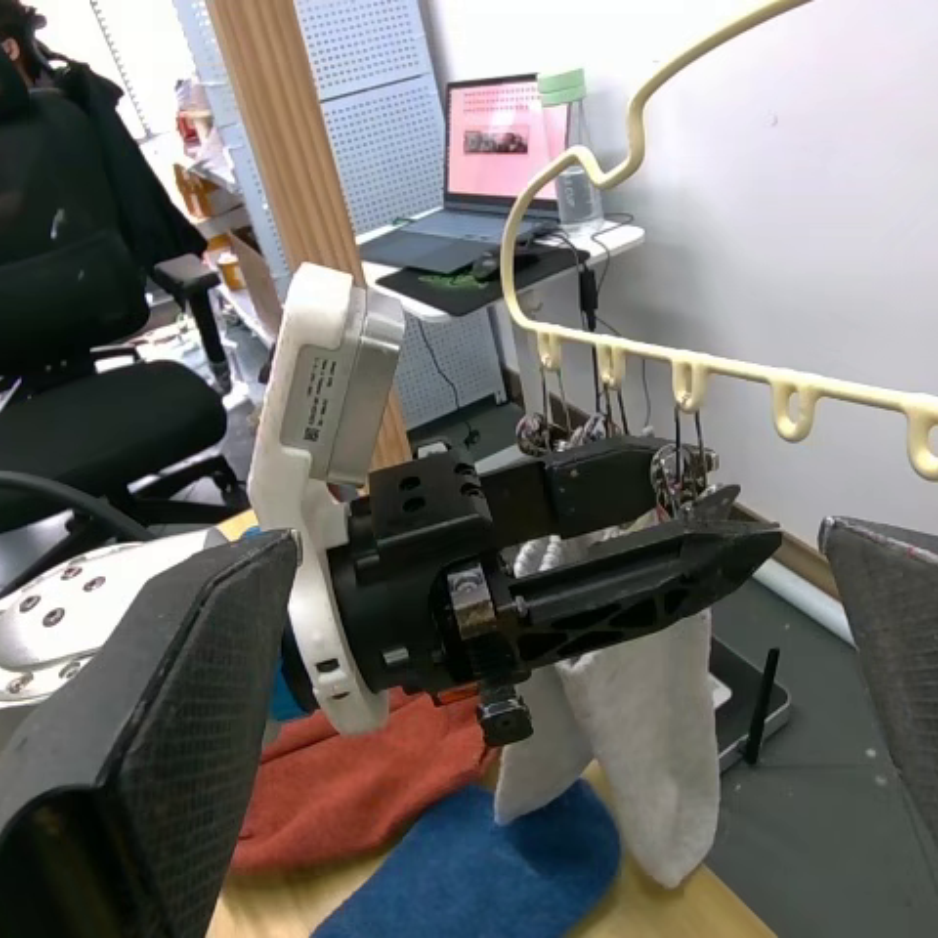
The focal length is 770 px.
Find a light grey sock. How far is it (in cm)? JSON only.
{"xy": [626, 735], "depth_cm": 31.9}
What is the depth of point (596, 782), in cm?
39.4
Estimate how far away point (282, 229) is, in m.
0.501
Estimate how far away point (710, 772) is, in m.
0.341
